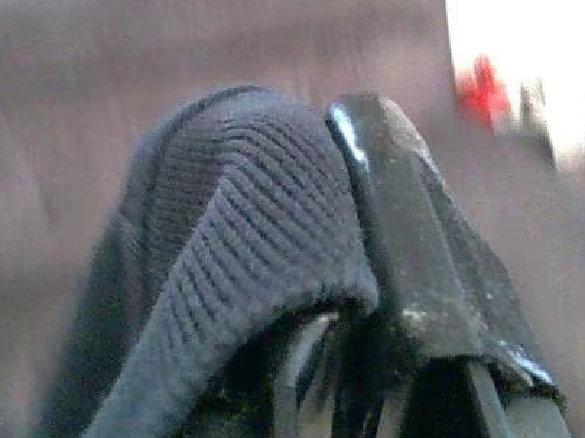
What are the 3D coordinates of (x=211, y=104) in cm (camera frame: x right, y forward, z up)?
(-1.2, 8.8, 1.7)

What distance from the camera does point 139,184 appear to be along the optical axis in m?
0.095

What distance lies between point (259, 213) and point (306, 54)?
0.903 m

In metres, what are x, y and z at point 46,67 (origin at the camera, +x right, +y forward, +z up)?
(-0.363, 0.825, 0.224)

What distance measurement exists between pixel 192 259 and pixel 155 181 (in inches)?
1.16

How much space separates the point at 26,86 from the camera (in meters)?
0.825

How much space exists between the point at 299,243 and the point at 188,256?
0.044 ft

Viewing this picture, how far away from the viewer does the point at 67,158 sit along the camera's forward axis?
0.841 metres

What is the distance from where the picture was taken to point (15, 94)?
82.4 centimetres

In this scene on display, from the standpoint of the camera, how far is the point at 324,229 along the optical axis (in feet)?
0.201

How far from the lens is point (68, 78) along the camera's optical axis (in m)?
0.836

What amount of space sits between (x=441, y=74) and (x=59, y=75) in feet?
2.033

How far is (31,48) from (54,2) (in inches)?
3.00

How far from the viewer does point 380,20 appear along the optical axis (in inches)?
36.96

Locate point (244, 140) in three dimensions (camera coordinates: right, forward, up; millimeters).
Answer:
(-6, 70, 9)

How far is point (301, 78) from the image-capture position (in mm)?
923

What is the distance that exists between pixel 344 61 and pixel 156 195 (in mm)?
891

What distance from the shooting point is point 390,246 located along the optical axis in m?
0.063

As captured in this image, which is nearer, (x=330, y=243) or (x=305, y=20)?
(x=330, y=243)

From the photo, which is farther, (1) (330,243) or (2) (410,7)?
(2) (410,7)
